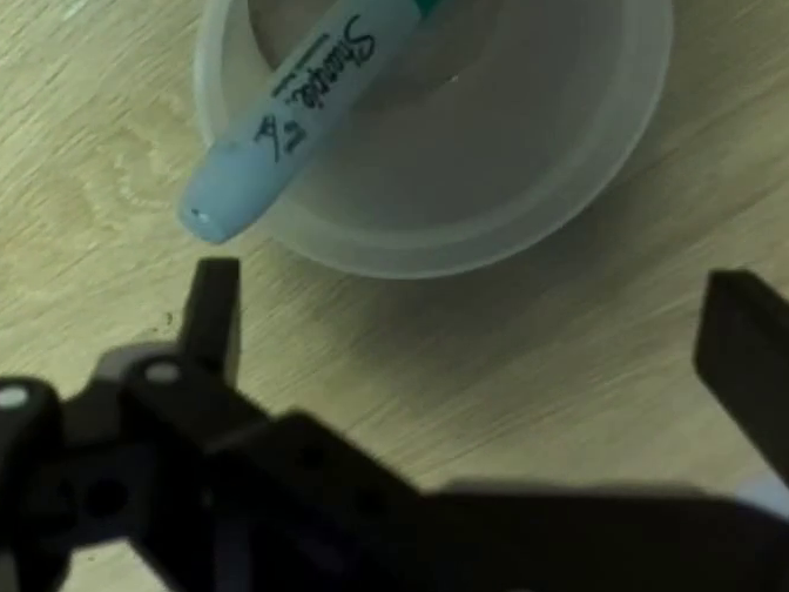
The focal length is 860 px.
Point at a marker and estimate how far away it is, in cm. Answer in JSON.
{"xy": [334, 66], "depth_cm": 23.4}
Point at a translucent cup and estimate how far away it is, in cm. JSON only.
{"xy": [531, 132], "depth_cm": 28.8}
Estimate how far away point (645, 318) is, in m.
0.364
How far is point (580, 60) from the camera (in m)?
0.278
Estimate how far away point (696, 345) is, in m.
0.163
